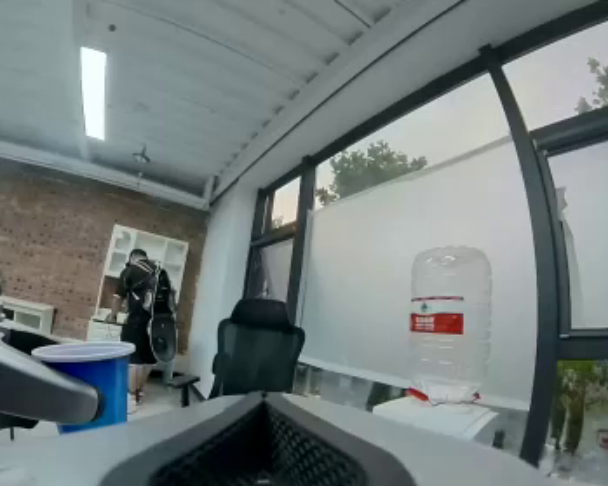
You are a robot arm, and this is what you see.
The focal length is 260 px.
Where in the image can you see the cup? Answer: (87, 377)
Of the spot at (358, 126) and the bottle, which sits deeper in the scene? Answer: the spot at (358, 126)
